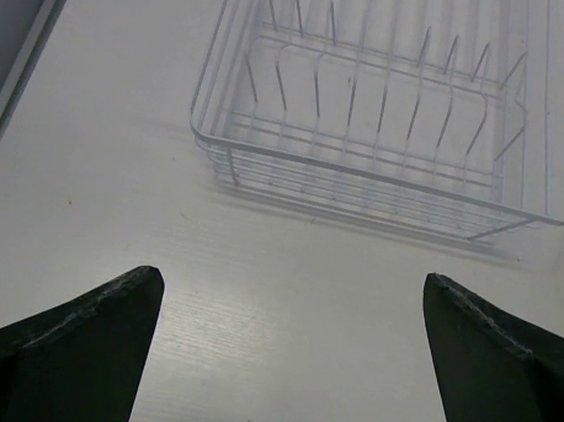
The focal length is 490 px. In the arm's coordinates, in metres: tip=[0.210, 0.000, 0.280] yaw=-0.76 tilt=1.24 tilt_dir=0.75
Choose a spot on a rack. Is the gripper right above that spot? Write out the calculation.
Rack: pixel (389, 78)
Spot straight below the gripper: (245, 357)
Offset right in the picture ≈ 0.134 m
Offset up in the picture ≈ 0.286 m
Picture right, in the arm's axes = (cos(yaw), sin(yaw)) = (cos(-0.76), sin(-0.76)) = (0.725, -0.689)
Picture up, in the arm's axes = (-sin(yaw), cos(yaw)) = (0.689, 0.725)
Move = offset right × picture right + offset up × picture up = 0.134 × (0.725, -0.689) + 0.286 × (0.689, 0.725) = (0.294, 0.115) m
Goal = tip + move = (0.210, 0.000) + (0.294, 0.115) = (0.504, 0.115) m
Distance to move = √(0.294² + 0.115²) = 0.316 m
Lined up (within 0.02 m)? 0.316 ≥ 0.02, so no
